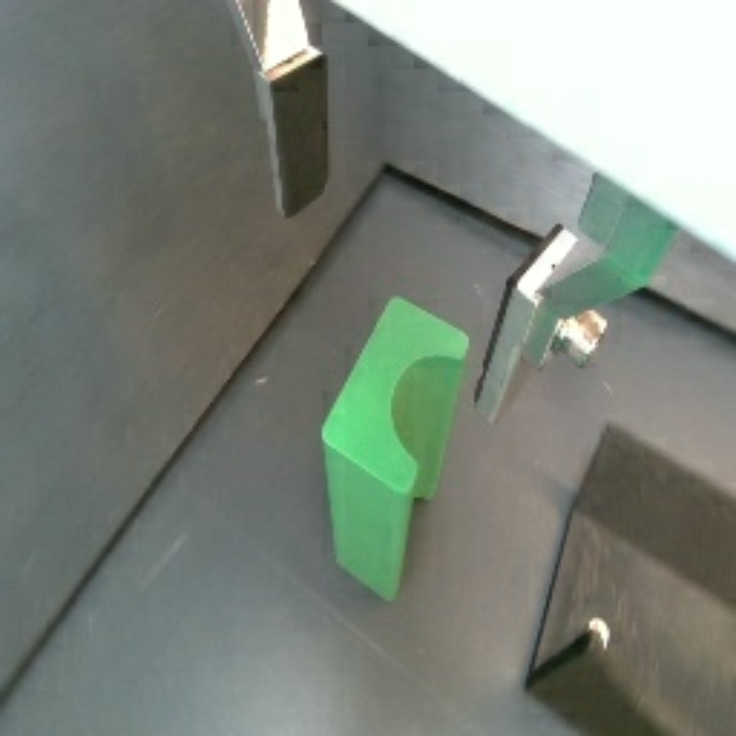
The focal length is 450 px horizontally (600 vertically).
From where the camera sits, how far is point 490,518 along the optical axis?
9.91 inches

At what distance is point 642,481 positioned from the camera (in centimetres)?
23.1

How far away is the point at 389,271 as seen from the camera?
337 millimetres

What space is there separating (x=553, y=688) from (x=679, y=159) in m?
0.18

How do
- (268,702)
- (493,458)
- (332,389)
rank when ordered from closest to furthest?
(268,702)
(493,458)
(332,389)

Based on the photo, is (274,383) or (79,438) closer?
(79,438)

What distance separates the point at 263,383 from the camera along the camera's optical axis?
0.29 m

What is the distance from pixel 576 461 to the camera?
0.27 meters

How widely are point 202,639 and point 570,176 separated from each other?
0.33 metres

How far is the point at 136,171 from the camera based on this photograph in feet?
0.83

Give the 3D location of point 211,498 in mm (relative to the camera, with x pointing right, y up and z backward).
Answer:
(-85, -55, -259)

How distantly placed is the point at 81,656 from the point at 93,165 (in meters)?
0.19

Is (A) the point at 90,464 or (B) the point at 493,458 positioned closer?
(A) the point at 90,464

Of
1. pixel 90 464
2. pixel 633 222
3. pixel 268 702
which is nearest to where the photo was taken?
pixel 633 222

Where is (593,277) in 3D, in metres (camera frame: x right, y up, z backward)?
(0.051, 0.015, -0.098)

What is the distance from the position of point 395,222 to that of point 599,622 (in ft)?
0.81

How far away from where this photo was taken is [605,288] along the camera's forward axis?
9.7 cm

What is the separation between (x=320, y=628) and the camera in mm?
227

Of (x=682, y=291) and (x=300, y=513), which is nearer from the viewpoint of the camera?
(x=300, y=513)

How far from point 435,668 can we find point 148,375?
19.4cm

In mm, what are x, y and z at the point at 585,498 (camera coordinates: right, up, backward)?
(123, -52, -243)

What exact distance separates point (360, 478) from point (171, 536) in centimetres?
14.2

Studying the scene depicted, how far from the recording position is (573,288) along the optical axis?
0.10 meters
